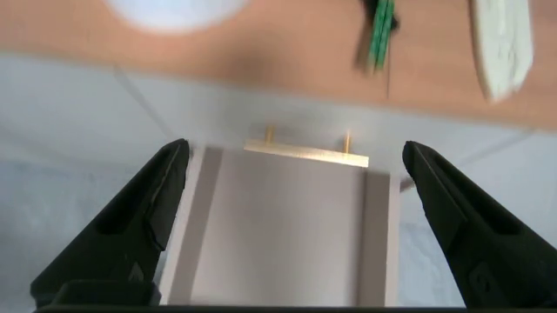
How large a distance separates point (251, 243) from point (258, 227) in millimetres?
34

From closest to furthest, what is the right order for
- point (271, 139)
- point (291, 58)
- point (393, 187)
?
1. point (291, 58)
2. point (271, 139)
3. point (393, 187)

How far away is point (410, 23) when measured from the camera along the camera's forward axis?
0.237 meters

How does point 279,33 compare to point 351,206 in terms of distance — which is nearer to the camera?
point 279,33

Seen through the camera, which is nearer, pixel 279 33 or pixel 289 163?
pixel 279 33

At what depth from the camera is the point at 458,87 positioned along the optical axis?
220mm

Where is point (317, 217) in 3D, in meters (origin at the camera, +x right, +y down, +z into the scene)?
(0.084, 0.126, 0.591)

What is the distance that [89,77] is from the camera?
272mm

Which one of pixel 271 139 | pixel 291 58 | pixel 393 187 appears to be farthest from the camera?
pixel 393 187

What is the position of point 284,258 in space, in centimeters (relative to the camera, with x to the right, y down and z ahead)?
(1.5, 20.4, 57.2)

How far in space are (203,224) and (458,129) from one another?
17.90 inches

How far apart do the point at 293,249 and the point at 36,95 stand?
47.4 cm

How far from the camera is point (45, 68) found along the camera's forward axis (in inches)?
10.39

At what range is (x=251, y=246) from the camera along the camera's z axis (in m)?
0.580

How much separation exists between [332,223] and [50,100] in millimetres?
500

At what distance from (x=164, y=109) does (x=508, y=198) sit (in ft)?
1.786

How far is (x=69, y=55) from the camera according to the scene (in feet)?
0.738

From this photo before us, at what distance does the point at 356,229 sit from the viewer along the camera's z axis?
0.583 metres

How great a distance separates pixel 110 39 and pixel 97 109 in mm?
147

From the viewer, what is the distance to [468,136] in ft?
0.942

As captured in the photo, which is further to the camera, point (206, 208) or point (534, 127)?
point (206, 208)

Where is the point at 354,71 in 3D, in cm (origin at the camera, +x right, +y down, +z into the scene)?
(6.1, -6.6, 22.1)

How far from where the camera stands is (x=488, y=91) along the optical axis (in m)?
0.217
